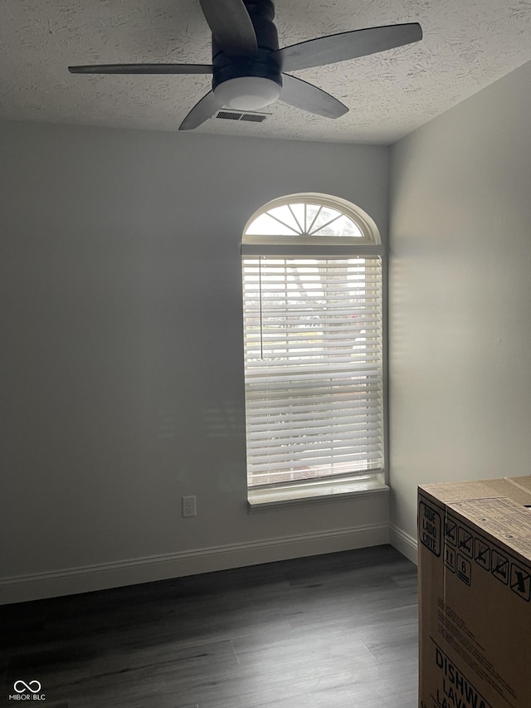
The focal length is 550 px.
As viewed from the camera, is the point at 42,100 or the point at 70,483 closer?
the point at 42,100

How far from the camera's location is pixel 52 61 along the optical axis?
2193 mm

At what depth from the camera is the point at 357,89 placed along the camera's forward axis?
8.38ft

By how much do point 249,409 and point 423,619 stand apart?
5.97 feet

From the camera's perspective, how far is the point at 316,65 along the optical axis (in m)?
1.75

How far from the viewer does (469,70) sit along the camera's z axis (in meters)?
2.37

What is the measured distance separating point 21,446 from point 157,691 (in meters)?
1.43

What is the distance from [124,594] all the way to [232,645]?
0.80 m

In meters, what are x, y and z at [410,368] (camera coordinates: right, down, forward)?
(0.88, 0.09, 3.34)

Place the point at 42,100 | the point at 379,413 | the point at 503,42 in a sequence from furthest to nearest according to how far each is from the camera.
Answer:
1. the point at 379,413
2. the point at 42,100
3. the point at 503,42

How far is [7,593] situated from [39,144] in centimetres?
239

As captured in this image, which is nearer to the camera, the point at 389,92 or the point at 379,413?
the point at 389,92

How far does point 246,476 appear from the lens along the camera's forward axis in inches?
131

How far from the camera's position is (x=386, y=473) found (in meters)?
3.65

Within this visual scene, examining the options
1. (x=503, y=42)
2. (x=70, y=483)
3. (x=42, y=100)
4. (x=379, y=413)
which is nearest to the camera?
(x=503, y=42)

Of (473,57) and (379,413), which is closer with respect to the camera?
(473,57)

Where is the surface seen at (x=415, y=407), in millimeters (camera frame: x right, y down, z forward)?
(901, 319, 3307)

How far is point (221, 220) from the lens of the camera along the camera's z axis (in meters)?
3.23

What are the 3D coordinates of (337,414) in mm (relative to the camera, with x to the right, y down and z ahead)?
(463, 390, 3545)

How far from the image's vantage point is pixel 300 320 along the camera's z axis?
3420 millimetres

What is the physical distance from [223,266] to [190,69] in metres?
1.55

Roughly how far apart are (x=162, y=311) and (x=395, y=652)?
6.83ft

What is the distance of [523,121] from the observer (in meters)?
2.38
